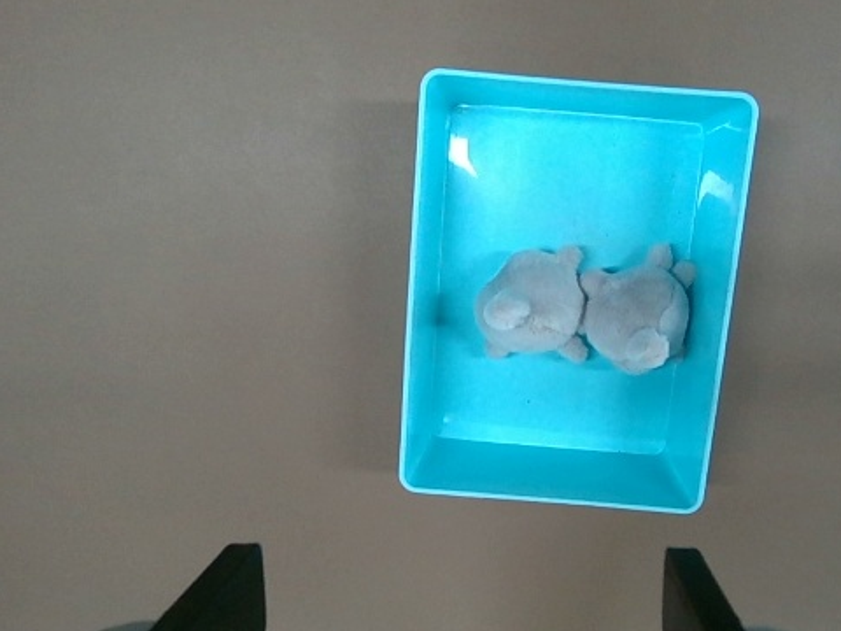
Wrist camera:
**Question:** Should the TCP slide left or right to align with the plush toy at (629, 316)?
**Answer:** Right.

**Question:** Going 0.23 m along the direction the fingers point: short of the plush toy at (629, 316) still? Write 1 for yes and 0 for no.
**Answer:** 1

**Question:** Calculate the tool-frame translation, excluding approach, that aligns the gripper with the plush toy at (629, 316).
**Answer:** Right 0.108 m, up 0.040 m.

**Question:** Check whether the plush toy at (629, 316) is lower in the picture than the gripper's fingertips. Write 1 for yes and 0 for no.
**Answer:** 0.

